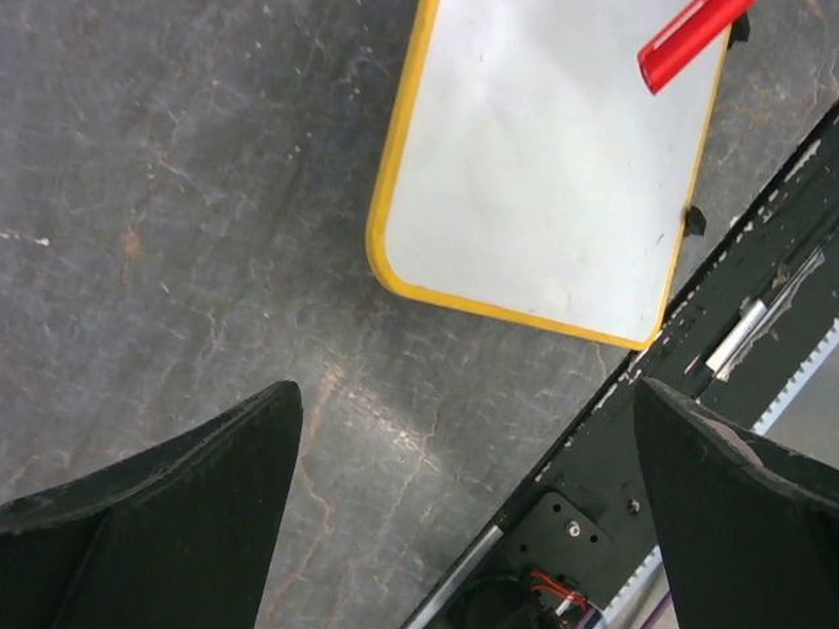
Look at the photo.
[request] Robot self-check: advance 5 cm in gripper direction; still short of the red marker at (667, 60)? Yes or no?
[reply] yes
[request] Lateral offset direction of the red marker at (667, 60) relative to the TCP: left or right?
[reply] right
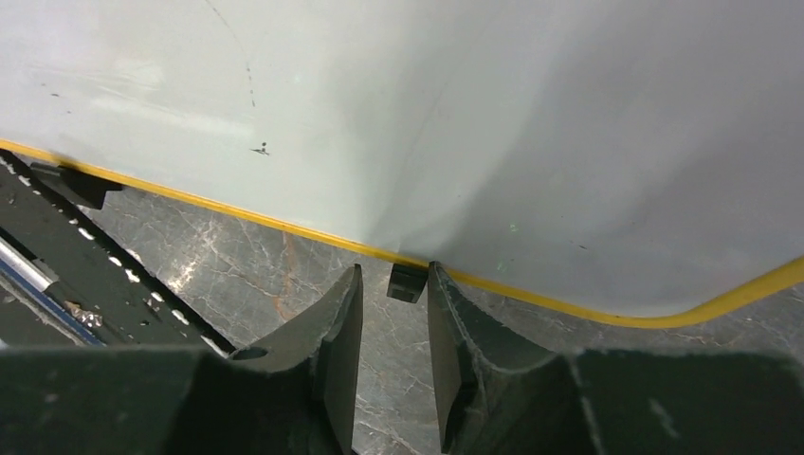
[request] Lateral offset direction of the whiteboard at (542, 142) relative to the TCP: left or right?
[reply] right
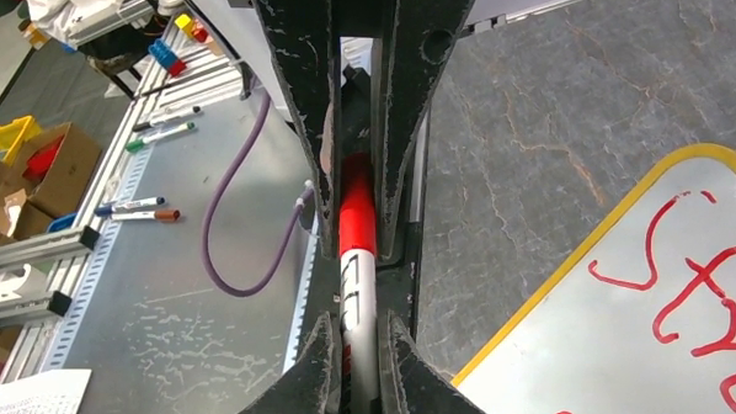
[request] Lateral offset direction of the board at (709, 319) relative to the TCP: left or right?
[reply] right
